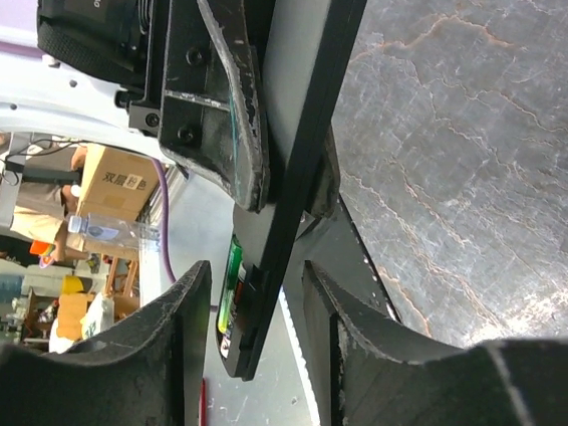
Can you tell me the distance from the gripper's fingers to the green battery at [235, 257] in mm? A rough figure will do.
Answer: 15 mm
